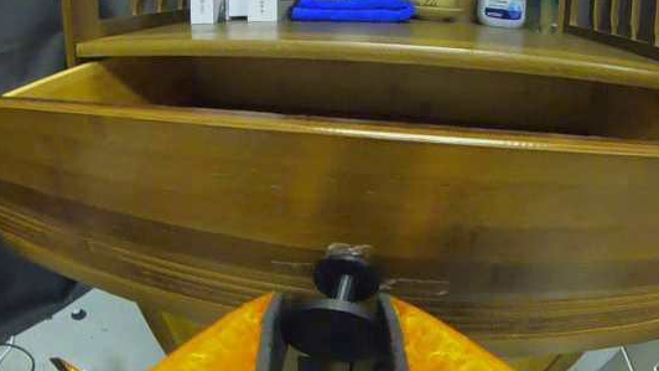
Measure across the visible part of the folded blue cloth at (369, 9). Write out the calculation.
True size ≈ 13.6 cm
Edge pixels: (291, 8), (414, 10)
Apparent size = √((414 − 291)² + (10 − 8)²) = 123 px
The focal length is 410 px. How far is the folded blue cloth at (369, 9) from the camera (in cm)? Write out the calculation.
Depth = focal length × true size ÷ apparent size = 410 × 13.6 ÷ 123 = 45.3 cm
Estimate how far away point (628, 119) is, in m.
0.305
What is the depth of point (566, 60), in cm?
24.4
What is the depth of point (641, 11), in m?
0.335
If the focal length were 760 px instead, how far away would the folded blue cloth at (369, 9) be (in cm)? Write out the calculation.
Depth = focal length × true size ÷ apparent size = 760 × 13.6 ÷ 123 = 84.0 cm
